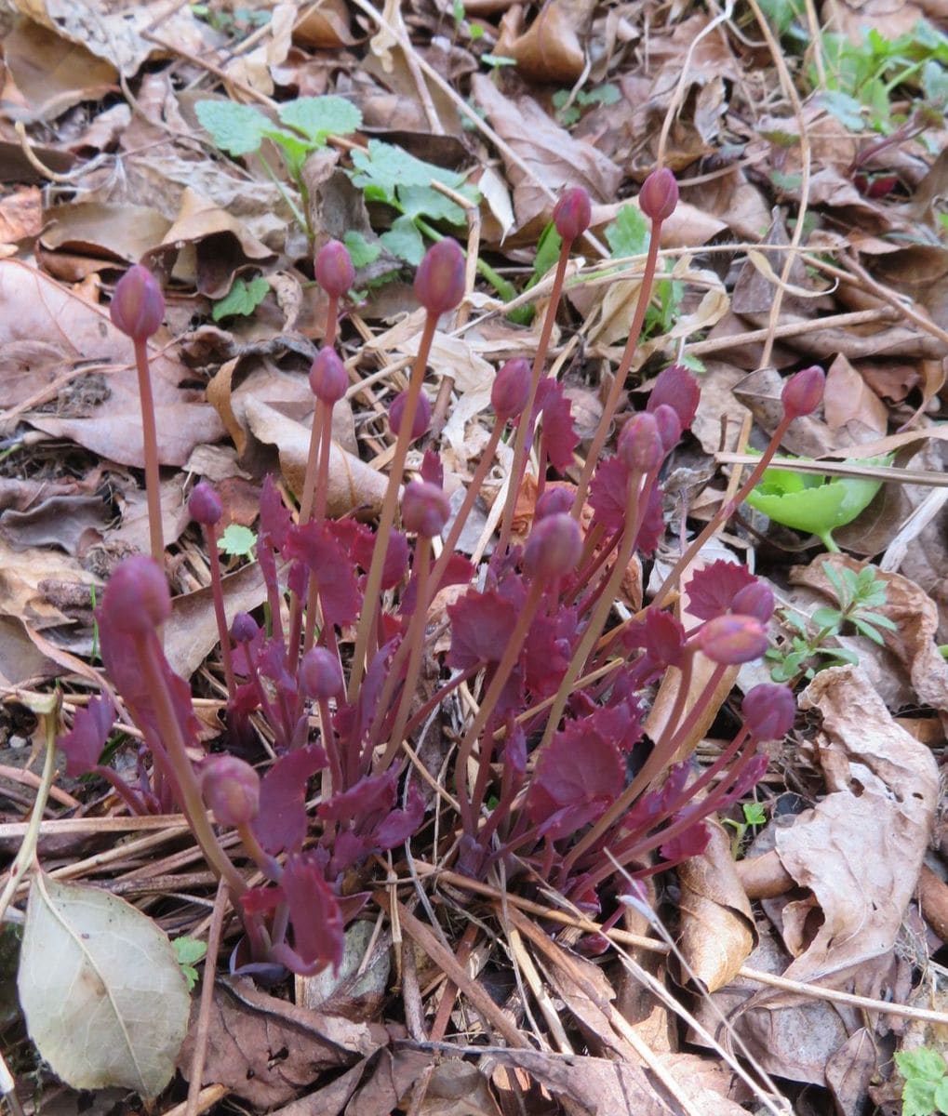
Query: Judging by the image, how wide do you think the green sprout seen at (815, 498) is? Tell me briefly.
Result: Something like 1.2 inches.
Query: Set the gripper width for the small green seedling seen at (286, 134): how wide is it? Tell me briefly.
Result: 1.6 inches or so.
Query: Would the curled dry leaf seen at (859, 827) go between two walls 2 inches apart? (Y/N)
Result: Y
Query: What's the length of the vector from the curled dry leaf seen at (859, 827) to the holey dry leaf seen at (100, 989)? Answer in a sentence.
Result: My estimate is 5.9 inches.
